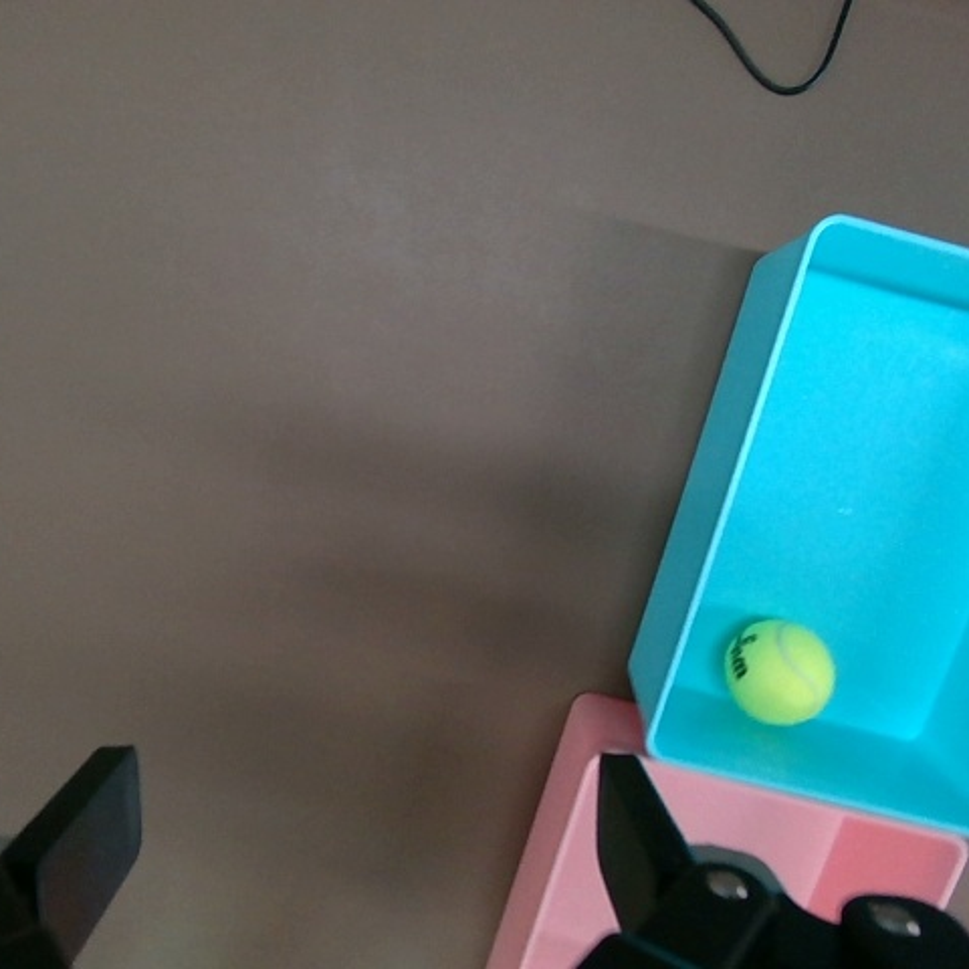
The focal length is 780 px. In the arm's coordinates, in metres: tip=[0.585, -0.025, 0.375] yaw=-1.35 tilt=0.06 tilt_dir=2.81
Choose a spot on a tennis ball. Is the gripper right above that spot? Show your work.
Tennis ball: at (778, 667)
Spot straight below the gripper: (423, 482)
Offset right in the picture: about 0.229 m
Offset up in the picture: about -0.113 m
Picture right, in the arm's axes = (cos(yaw), sin(yaw)) = (cos(-1.35), sin(-1.35)) = (0.219, -0.976)
Picture up, in the arm's axes = (-sin(yaw), cos(yaw)) = (0.976, 0.219)
Move = offset right * picture right + offset up * picture up = 0.229 * (0.219, -0.976) + (-0.113) * (0.976, 0.219) = (-0.060, -0.248) m
Goal = tip + move = (0.585, -0.025) + (-0.060, -0.248) = (0.525, -0.273) m
Length of the move = sqrt((-0.060)^2 + (-0.248)^2) = 0.255 m
Lined up (within 0.02 m)? 0.255 >= 0.02, so no
